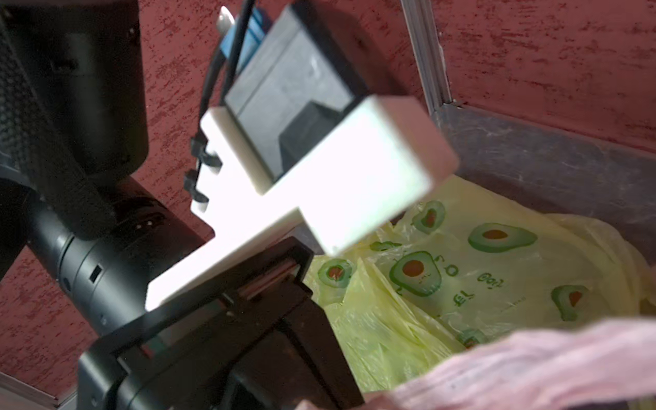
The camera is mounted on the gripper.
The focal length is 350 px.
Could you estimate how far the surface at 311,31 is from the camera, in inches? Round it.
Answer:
Looks like 3 inches.
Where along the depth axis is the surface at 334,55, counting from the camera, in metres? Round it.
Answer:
That's 0.07 metres.
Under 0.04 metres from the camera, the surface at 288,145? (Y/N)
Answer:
N
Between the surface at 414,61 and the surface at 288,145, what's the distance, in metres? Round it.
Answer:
0.74 metres
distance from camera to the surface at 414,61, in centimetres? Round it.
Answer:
Around 75 centimetres.
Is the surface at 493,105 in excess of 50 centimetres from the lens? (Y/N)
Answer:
Y
